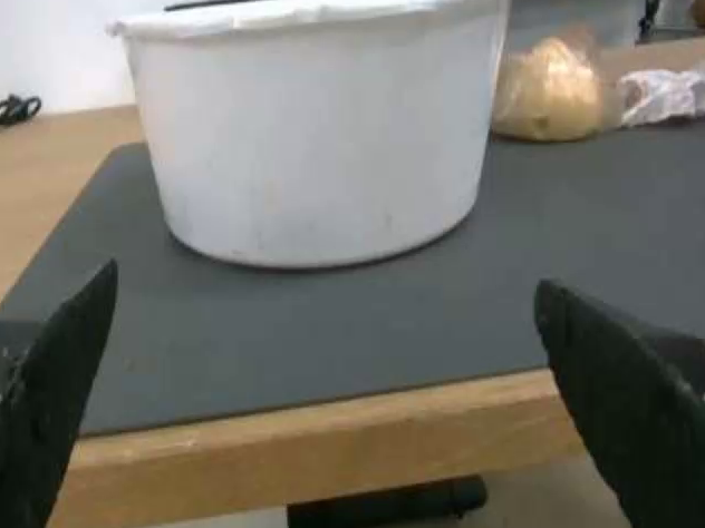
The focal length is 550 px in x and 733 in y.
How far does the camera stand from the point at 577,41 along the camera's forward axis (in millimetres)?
451

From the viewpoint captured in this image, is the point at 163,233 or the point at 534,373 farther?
the point at 163,233

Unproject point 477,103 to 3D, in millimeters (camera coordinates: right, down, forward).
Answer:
(59, -58, 274)

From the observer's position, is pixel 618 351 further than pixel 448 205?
No

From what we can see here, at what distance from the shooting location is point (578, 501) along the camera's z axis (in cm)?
128.3

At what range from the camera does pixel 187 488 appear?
172 mm

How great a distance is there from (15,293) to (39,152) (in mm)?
325

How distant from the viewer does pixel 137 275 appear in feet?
0.863

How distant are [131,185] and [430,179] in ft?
0.782

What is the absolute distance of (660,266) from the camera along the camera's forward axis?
0.258m

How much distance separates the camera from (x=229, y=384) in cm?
19.0

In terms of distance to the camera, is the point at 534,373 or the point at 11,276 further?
the point at 11,276

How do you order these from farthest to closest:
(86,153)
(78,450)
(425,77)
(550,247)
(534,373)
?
(86,153), (550,247), (425,77), (534,373), (78,450)

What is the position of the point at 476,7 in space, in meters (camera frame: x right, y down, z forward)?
(0.051, -0.082, 0.243)

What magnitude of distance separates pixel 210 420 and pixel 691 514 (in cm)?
13.4

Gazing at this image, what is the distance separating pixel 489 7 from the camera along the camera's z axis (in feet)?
0.822

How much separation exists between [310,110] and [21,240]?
21.3 centimetres

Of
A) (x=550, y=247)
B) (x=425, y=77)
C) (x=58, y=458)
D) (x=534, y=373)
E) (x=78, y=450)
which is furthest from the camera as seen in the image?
(x=550, y=247)

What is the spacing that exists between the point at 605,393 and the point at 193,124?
0.618 feet

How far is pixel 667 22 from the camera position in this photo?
227.2 cm

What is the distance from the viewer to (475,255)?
273 mm

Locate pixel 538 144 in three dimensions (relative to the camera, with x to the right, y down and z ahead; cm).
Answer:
(13.5, -6.6, 42.7)

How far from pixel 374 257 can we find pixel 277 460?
0.107 meters
